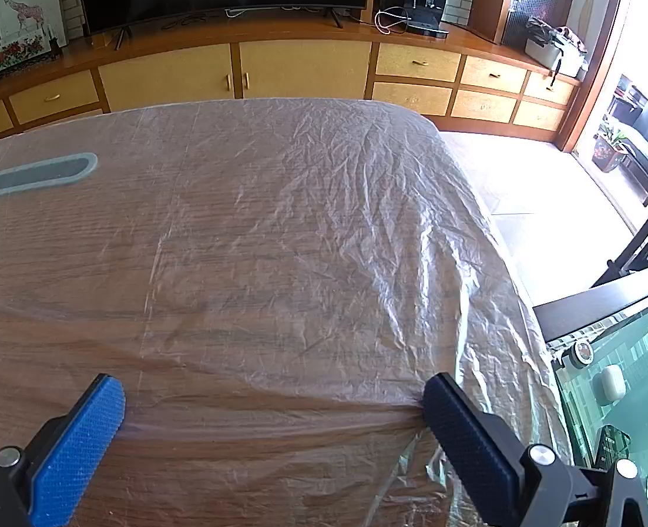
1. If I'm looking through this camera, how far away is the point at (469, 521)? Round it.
4 inches from the camera.
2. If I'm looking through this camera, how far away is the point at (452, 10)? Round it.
68 inches from the camera.
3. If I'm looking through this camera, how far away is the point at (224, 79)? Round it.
53 inches from the camera.
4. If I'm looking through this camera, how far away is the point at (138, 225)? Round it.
7 inches from the camera.
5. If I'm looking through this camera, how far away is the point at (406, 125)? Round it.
10 inches from the camera.
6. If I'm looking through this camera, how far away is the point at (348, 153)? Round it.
9 inches from the camera.
